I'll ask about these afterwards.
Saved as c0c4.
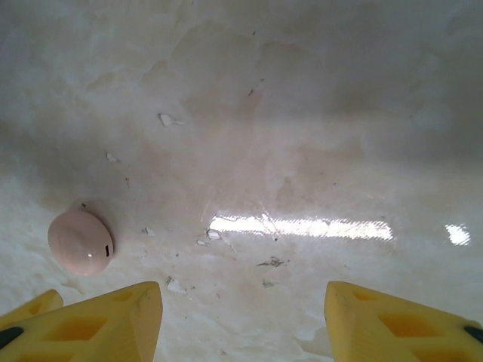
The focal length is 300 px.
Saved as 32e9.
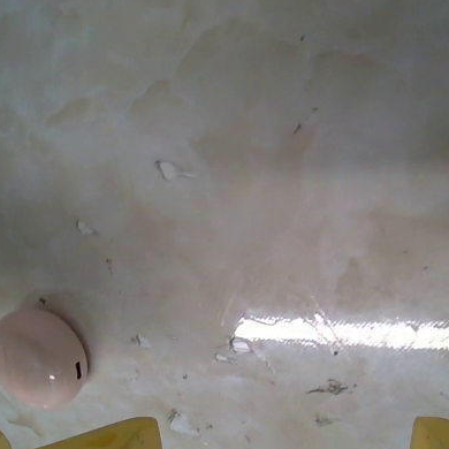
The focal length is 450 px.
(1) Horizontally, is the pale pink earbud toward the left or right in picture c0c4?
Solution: left
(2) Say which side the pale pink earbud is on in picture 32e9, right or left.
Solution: left
